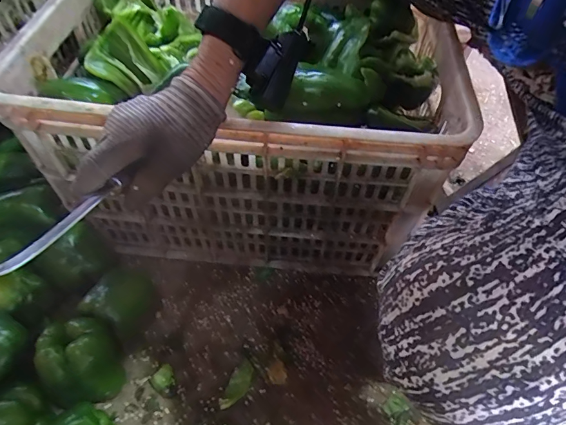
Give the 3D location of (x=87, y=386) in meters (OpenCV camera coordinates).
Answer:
(-0.221, 0.198, 0.444)

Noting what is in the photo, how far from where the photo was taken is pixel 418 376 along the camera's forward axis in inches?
6.60

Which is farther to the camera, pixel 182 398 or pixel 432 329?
pixel 182 398

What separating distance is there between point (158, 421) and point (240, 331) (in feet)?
0.492

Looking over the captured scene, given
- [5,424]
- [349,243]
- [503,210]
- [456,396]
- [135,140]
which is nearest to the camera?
[456,396]

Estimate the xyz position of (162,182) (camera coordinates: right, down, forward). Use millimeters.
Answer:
(-105, -25, 349)

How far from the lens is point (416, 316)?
0.170m

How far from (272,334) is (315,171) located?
0.806 feet

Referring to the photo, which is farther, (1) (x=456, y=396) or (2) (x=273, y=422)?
(2) (x=273, y=422)

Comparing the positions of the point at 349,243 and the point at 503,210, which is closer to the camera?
the point at 503,210

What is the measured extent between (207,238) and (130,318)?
14.9 cm

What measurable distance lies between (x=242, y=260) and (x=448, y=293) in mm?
484

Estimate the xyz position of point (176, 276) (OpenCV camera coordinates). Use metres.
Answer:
(-0.160, 0.099, 0.599)

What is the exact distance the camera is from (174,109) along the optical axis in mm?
336

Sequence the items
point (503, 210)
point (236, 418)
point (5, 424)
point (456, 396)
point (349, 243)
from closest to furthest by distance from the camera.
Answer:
point (456, 396), point (503, 210), point (5, 424), point (236, 418), point (349, 243)

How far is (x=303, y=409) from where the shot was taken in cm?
49.5

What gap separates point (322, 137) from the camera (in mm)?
399

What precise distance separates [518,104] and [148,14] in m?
0.567

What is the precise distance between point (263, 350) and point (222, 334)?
0.208 ft

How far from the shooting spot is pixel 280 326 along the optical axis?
56.1cm

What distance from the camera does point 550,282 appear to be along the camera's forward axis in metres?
0.151

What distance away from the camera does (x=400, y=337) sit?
0.178m

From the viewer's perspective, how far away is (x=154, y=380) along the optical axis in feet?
1.657
